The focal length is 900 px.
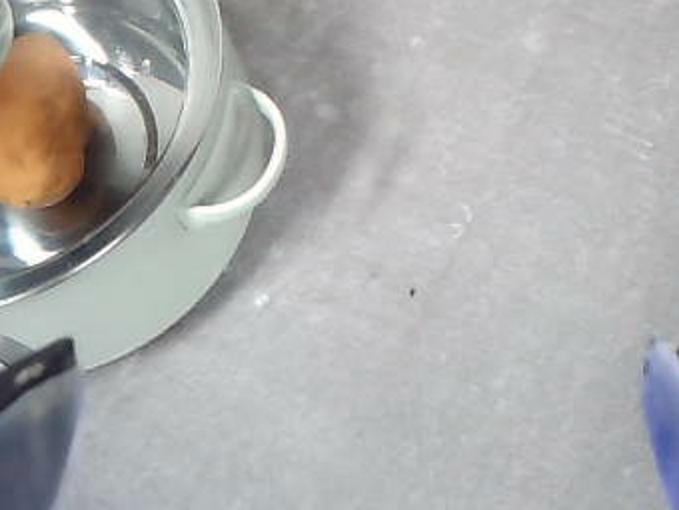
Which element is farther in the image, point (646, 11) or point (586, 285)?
point (646, 11)

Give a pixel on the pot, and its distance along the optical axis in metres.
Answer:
(140, 281), 0.429 metres

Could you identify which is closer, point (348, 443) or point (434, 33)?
point (348, 443)

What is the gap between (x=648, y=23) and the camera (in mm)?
556

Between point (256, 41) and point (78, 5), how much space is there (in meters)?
0.118

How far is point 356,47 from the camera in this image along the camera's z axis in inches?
22.32

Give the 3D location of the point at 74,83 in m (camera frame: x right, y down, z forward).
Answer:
(-0.139, -0.091, 0.473)

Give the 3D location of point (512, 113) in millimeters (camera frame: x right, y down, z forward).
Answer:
(106, -87, 543)

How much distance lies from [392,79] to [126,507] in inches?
11.40

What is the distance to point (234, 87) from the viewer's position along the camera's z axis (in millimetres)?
429

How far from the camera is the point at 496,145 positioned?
1.763 feet

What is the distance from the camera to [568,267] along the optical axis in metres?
0.509

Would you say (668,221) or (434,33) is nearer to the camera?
(668,221)

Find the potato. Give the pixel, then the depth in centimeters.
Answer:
[22,125], 44.8 centimeters

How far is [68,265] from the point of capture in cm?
39.2

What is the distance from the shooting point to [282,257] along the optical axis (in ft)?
1.720

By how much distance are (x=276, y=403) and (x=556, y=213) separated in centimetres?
19.2

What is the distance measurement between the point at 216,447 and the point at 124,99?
7.97 inches

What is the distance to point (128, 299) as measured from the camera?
1.423ft
